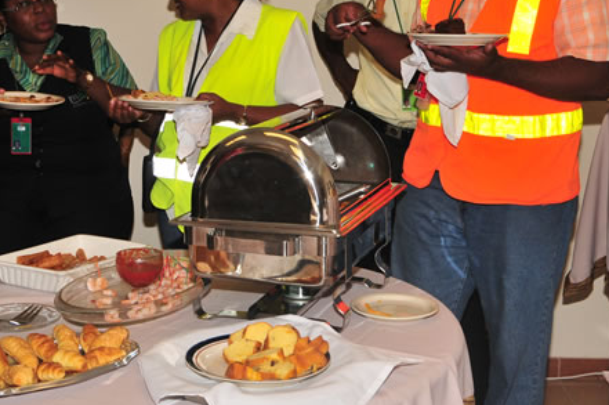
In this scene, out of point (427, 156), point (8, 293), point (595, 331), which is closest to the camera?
point (8, 293)

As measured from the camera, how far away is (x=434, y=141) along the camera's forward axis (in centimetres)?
276

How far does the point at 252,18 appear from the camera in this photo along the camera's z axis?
330cm

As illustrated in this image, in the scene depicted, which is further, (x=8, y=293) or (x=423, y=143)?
(x=423, y=143)

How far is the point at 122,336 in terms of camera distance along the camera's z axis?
6.21ft

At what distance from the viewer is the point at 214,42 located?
334 cm

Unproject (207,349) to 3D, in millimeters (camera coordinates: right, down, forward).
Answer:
(-185, 281, 1889)

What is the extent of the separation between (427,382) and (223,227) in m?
0.53

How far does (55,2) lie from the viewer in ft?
13.5

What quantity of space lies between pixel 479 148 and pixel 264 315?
879 mm

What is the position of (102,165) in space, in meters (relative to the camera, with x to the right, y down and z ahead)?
(-0.78, -0.15, 3.78)

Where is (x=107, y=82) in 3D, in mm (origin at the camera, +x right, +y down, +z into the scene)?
(-754, -460, 3724)

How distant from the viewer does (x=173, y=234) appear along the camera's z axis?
3276 millimetres

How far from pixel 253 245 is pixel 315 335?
0.22 metres

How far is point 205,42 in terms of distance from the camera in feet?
11.0

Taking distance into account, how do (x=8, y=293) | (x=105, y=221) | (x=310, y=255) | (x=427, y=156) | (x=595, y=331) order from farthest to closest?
(x=595, y=331), (x=105, y=221), (x=427, y=156), (x=8, y=293), (x=310, y=255)

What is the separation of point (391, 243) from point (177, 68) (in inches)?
38.1

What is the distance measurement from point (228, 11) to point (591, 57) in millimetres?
1328

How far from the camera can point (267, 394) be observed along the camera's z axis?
166 centimetres

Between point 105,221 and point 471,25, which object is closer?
point 471,25

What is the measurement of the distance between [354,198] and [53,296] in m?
0.75

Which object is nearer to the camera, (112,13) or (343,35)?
(343,35)

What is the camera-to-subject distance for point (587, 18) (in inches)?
98.3
